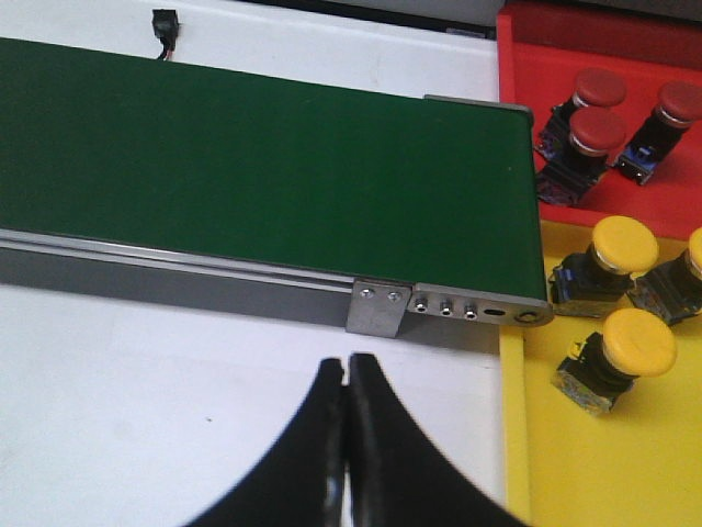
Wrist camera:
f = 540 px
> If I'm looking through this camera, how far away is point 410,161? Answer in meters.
The distance between the camera and point 410,161 comes out to 0.345 metres.
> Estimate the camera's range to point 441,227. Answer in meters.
Point 441,227 has a depth from the camera of 0.320 metres.
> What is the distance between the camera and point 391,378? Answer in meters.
Measured from the camera, point 391,378 is 0.342 metres away.
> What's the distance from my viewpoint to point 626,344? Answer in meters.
The estimated depth of point 626,344 from the camera is 0.282 metres.
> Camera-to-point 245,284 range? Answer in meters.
From the look of it, point 245,284 is 0.315 metres from the camera.
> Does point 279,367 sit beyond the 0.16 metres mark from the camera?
Yes.
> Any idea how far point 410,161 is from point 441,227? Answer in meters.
The direct distance between point 410,161 and point 441,227 works out to 0.052 metres.
